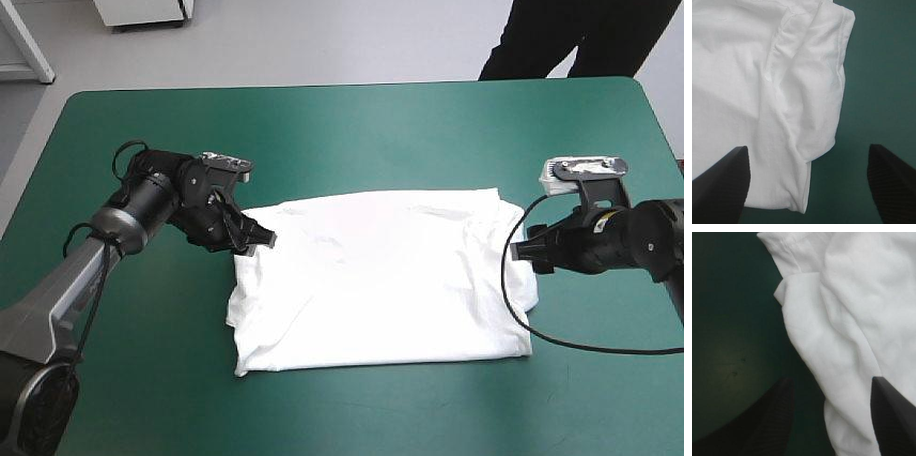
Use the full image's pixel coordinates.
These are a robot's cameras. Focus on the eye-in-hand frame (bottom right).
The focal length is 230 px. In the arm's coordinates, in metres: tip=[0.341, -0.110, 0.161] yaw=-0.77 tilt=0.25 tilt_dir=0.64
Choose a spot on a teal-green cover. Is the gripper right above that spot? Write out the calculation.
Teal-green cover: pixel (727, 325)
Spot straight below the gripper: (829, 354)
Gap right in the image ≈ -0.092 m
Gap up in the image ≈ 0.029 m
Image right, in the arm's axes = (cos(yaw), sin(yaw)) = (cos(-0.77), sin(-0.77)) = (0.718, -0.696)
Image up, in the arm's axes = (-sin(yaw), cos(yaw)) = (0.696, 0.718)
Move = gap right × image right + gap up × image up = -0.092 × (0.718, -0.696) + 0.029 × (0.696, 0.718) = (-0.046, 0.085) m
Goal = tip + move = (0.341, -0.110) + (-0.046, 0.085) = (0.295, -0.025) m
Distance to move = √((-0.046)² + 0.085²) = 0.097 m
Lined up (within 0.02 m)? 0.097 ≥ 0.02, so no
